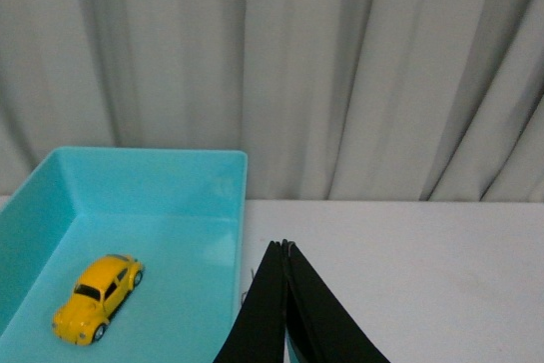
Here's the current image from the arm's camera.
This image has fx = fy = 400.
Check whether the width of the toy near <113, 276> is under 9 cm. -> Yes
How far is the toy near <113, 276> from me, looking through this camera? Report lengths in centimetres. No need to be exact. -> 40 cm
